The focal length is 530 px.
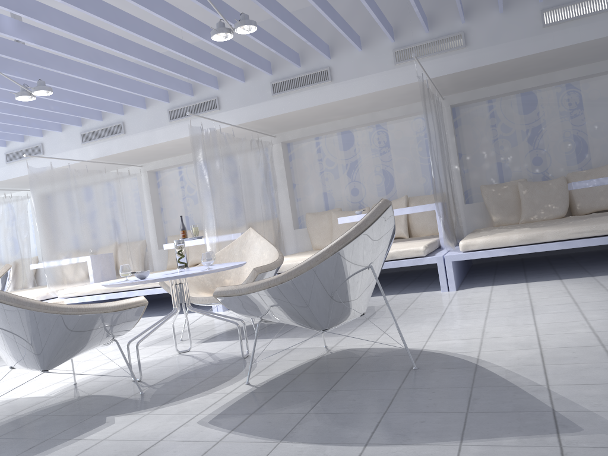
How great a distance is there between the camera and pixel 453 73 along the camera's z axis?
207 inches

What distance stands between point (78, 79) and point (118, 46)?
1.21 meters

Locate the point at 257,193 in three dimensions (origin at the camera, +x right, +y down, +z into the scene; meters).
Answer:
(-0.55, -0.41, 6.25)

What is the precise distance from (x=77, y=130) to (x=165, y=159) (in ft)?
4.10

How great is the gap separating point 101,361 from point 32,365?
120 centimetres

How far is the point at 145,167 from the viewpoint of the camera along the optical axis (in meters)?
7.83

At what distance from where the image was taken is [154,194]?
25.9 feet

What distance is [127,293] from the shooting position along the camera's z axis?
5538 millimetres

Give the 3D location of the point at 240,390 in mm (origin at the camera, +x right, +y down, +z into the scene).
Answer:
(-285, 728, 2352)

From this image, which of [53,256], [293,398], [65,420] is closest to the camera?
[293,398]

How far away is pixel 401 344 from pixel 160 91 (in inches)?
186

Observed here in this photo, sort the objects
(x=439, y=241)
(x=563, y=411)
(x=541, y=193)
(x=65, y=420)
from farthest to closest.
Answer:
(x=541, y=193) → (x=439, y=241) → (x=65, y=420) → (x=563, y=411)

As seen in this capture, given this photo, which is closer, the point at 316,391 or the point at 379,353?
the point at 316,391

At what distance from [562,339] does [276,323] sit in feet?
6.92

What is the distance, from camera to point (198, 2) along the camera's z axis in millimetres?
3902

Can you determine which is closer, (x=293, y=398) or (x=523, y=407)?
(x=523, y=407)

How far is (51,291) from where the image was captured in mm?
5990

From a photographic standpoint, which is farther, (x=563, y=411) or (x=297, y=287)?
(x=297, y=287)

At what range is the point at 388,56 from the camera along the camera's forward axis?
214 inches

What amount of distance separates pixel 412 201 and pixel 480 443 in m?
4.98

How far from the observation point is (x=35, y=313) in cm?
219

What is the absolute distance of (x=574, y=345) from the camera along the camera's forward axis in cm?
231

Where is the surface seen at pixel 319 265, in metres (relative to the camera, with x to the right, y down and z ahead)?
(0.06, 0.15, 2.17)
